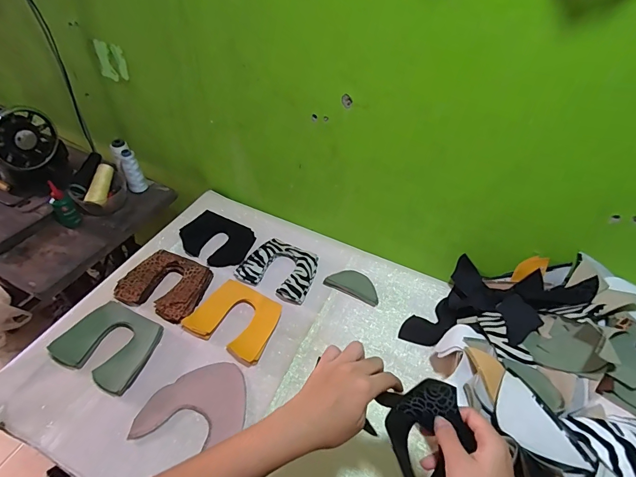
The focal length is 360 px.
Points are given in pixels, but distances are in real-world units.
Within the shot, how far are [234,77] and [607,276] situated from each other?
0.767 meters

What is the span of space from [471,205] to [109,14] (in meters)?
0.860

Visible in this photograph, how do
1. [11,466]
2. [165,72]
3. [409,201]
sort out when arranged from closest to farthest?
[409,201]
[165,72]
[11,466]

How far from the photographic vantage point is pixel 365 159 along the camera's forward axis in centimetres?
70.2

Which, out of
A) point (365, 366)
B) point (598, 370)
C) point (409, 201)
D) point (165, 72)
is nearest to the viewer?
point (365, 366)

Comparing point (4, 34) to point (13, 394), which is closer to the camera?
point (13, 394)

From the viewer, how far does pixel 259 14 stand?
61.7 centimetres

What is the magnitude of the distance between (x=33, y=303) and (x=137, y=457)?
4.154 feet

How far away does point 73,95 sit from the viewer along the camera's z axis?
965mm

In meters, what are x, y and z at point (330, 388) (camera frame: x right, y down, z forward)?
(0.013, 0.151, 0.366)

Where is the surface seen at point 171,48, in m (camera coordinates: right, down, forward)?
(-0.312, -0.405, 0.773)

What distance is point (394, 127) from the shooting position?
636mm

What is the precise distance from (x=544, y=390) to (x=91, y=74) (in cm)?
117.3

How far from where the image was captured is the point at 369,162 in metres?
0.702

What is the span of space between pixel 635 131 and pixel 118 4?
954mm

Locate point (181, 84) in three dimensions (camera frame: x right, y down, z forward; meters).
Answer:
(-0.309, -0.347, 0.819)

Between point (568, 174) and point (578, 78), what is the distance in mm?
141

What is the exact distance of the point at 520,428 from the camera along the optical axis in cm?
46.1

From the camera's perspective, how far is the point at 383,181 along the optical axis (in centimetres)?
72.0

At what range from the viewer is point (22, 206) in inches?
35.11

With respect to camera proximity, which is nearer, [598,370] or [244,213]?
[598,370]

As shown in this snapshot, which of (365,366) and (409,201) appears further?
(409,201)

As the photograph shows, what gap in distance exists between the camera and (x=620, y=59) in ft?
1.427
